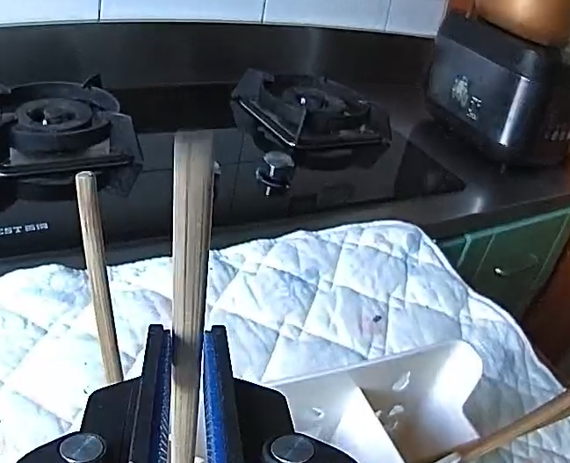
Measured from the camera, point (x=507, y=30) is 883 millimeters away.
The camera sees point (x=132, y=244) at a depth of 562 millimeters.
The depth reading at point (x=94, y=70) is 882 millimeters.
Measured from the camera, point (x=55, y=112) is 682 millimeters away.
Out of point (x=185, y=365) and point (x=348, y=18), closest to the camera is point (x=185, y=365).
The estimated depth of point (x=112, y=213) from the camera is 601 millimeters.
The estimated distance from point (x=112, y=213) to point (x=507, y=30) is 754 millimeters.
